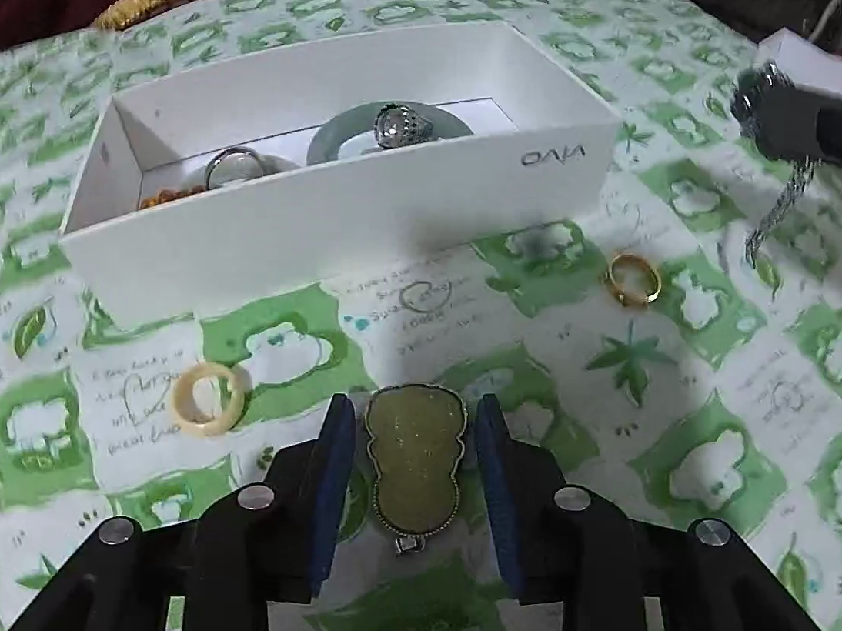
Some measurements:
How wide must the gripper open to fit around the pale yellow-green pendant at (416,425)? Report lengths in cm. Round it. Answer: 2 centimeters
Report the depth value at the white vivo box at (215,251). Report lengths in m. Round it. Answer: 0.13 meters
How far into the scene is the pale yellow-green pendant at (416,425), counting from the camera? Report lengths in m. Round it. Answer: 0.12 meters
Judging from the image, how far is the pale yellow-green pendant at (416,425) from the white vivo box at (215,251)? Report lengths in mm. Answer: 76 millimeters
